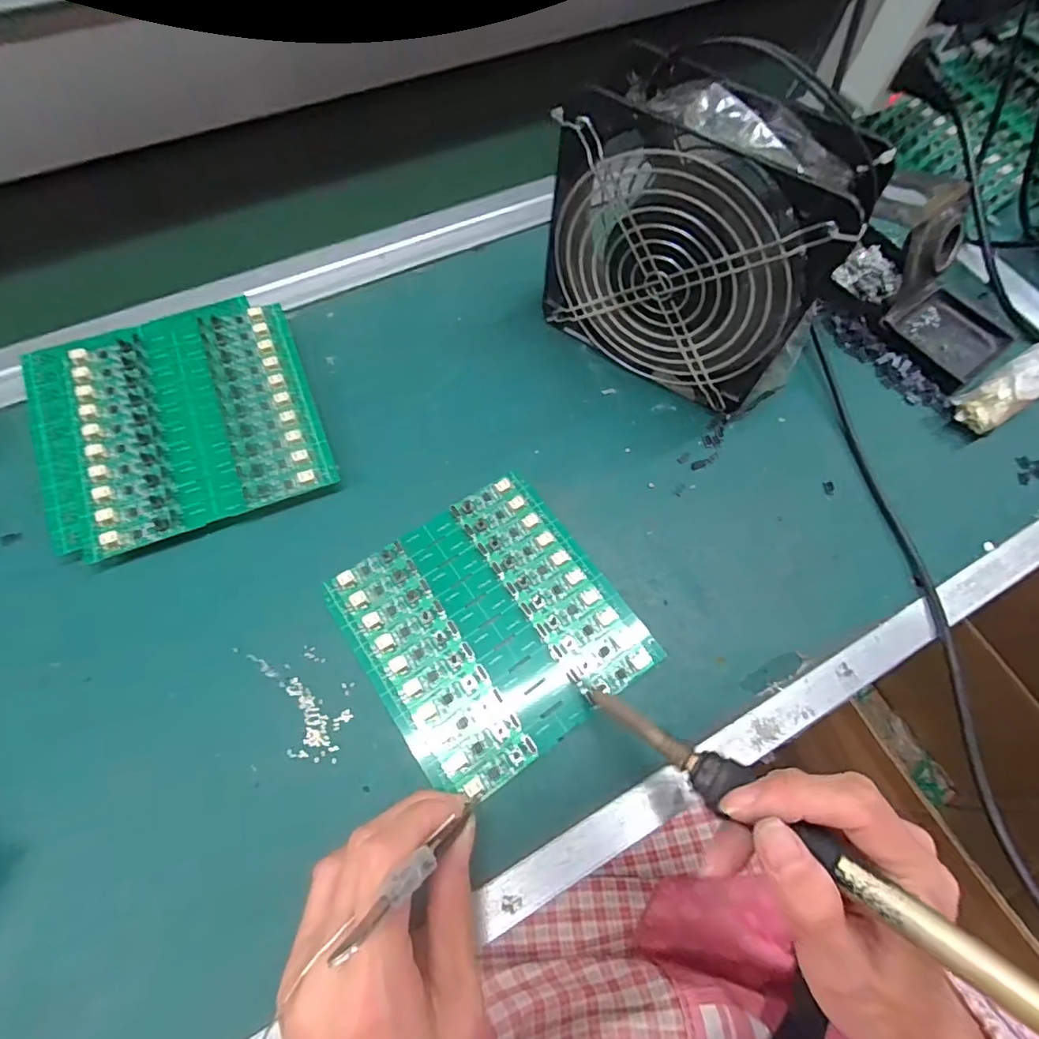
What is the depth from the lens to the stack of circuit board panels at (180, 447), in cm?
32.5
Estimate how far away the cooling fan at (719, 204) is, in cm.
30.9
